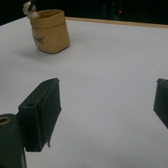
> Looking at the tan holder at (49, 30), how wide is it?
2.9 in
